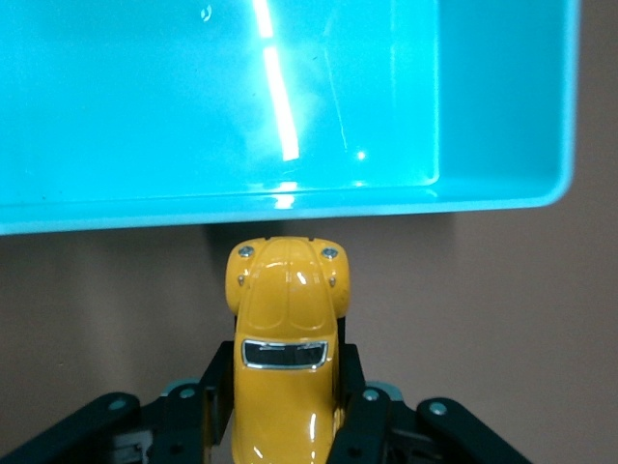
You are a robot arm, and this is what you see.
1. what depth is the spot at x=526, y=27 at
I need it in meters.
0.175
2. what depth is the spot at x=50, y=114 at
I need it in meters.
0.224
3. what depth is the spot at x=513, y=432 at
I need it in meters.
0.292
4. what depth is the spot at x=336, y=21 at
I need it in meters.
0.241
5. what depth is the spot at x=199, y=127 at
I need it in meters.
0.236
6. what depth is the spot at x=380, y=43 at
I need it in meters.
0.246
